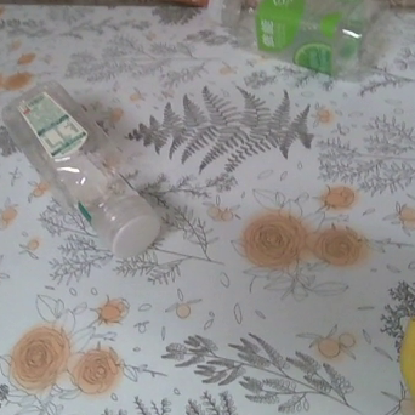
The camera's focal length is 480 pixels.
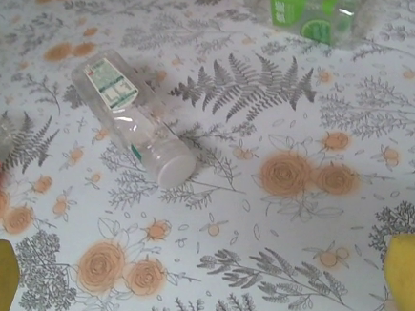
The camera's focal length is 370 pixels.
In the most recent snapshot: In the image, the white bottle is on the right.
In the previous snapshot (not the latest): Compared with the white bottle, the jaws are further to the left in the image.
